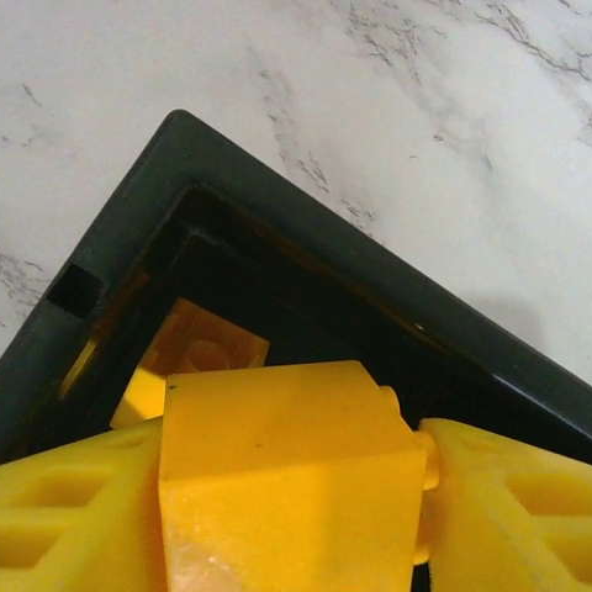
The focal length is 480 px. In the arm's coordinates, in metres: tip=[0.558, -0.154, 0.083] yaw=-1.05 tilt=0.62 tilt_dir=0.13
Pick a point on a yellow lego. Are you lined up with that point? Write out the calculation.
Yellow lego: pixel (290, 469)
Going straight down, the gripper lands at: (304, 444)
Offset right in the image ≈ -0.009 m
Offset up in the image ≈ 0.004 m
Image right, in the arm's axes = (cos(yaw), sin(yaw)) = (cos(-1.05), sin(-1.05)) = (0.498, -0.867)
Image up, in the arm's axes = (-sin(yaw), cos(yaw)) = (0.867, 0.498)
Move = offset right × image right + offset up × image up = -0.009 × (0.498, -0.867) + 0.004 × (0.867, 0.498) = (-0.001, 0.010) m
Target = tip + move = (0.558, -0.154) + (-0.001, 0.010) = (0.557, -0.144) m
Length of the move = √((-0.001)² + 0.010²) = 0.010 m
Lined up (within 0.02 m)? 0.010 < 0.02, so yes
